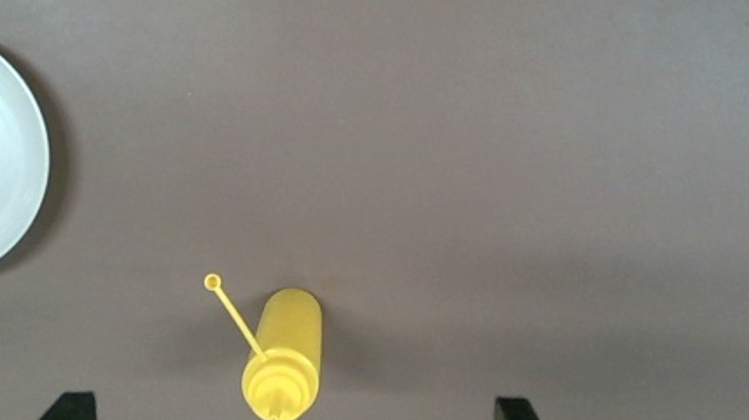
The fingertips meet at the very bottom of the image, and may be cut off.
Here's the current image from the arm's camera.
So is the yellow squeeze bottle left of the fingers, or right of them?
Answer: left
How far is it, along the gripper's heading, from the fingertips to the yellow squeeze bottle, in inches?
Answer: 9.4 inches
